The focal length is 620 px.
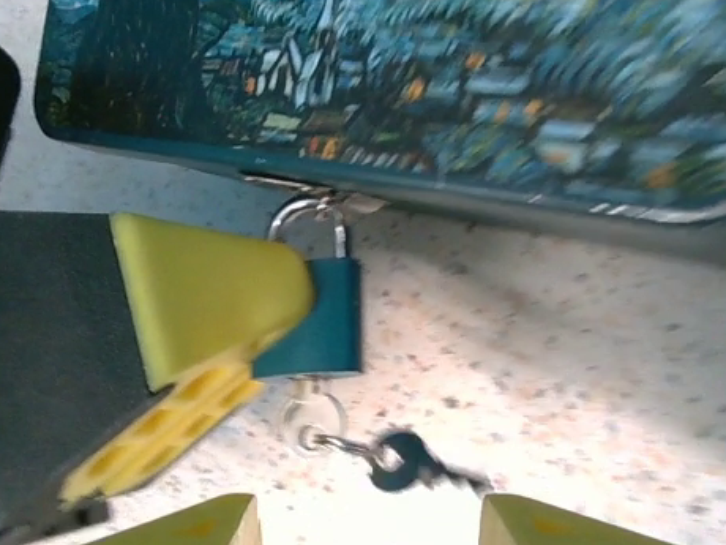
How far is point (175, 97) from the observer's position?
0.129 m

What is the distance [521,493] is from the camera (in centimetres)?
15.5

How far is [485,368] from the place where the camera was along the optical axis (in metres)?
0.163

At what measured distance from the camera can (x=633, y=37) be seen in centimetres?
7.7

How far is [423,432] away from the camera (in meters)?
0.172

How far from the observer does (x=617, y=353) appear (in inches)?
5.70

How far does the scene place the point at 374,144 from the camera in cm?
9.8

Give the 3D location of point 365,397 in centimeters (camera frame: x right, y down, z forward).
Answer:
(0.1, 3.8, 18.5)

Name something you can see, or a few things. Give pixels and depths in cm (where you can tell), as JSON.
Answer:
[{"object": "starry-night tin", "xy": [485, 52], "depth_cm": 8.8}, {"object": "dark key", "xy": [409, 463], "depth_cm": 17.4}, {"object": "small teal padlock", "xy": [341, 318], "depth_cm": 12.9}, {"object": "small ring", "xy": [310, 422]}]

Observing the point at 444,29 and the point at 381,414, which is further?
the point at 381,414

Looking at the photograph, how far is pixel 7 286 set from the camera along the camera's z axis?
4.47 inches

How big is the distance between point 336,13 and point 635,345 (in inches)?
3.86

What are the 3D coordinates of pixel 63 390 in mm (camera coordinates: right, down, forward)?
(-53, 21, 108)

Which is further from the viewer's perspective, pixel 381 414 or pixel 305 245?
pixel 305 245

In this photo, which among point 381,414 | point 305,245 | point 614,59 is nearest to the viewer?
point 614,59

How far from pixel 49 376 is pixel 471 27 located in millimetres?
91

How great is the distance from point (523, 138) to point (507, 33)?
0.050 ft
